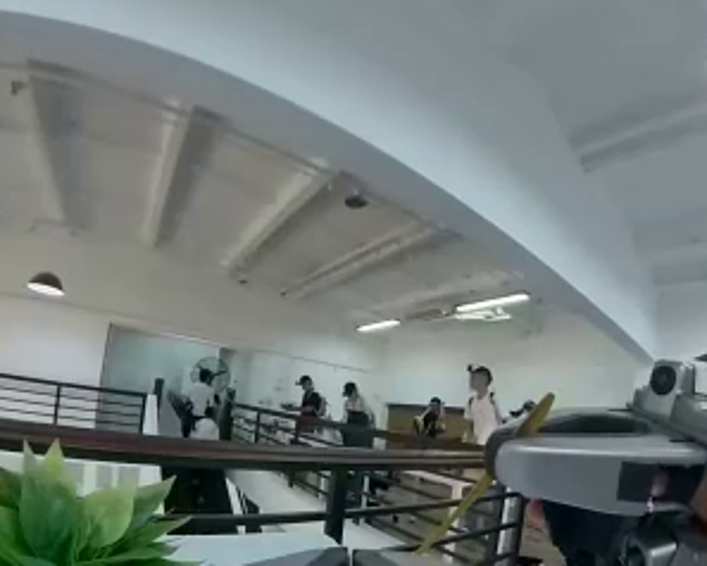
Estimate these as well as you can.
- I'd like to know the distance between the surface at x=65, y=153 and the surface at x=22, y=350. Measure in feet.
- 8.7 feet.
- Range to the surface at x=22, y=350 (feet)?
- 12.2 feet.
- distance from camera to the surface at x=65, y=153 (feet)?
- 10.7 feet.
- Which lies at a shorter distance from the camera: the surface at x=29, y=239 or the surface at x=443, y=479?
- The surface at x=443, y=479.
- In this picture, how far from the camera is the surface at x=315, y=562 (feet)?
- 0.3 feet.
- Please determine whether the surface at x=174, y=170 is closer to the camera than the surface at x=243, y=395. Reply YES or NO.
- YES.
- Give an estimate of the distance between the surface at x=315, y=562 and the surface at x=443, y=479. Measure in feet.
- 9.0 feet.
